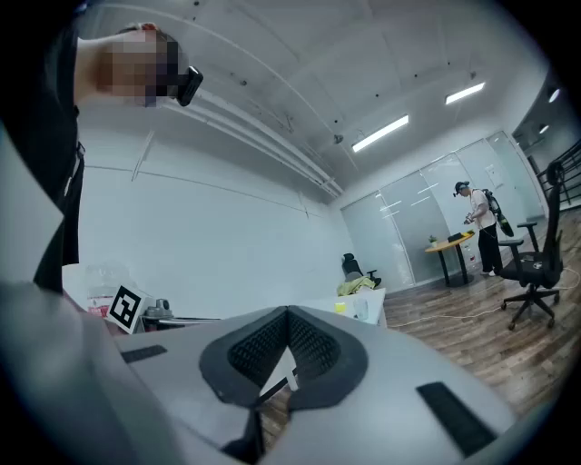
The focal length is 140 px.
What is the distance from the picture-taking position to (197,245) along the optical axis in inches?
37.95

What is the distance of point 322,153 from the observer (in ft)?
9.315

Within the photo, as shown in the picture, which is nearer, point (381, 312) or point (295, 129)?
point (381, 312)

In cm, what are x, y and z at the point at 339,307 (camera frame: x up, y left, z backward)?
(-47.5, -31.6, -81.3)

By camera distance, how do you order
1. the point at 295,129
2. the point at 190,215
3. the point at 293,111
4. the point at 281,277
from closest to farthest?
the point at 190,215, the point at 281,277, the point at 293,111, the point at 295,129

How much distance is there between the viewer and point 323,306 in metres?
1.069

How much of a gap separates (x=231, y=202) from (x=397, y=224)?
3.093 metres

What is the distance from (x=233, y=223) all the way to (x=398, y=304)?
273.5cm

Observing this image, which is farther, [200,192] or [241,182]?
[241,182]

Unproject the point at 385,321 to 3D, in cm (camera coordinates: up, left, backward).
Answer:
(-70.0, -76.8, -87.8)

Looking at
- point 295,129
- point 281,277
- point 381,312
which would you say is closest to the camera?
point 381,312

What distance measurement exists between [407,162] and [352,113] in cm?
158.3

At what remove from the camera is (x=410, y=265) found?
7.387 ft

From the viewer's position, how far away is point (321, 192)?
3634 millimetres

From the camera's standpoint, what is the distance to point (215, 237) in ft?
3.630

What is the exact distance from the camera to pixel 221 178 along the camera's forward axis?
4.495 feet

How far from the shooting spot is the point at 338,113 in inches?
81.53

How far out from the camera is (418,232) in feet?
7.191

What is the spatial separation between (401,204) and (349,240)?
142.6 cm

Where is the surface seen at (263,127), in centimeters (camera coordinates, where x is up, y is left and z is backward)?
(123.4, 31.1, -132.5)

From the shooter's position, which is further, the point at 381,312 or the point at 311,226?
the point at 311,226

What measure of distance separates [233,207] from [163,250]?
2.549ft

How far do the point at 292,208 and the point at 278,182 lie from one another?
50.8 centimetres
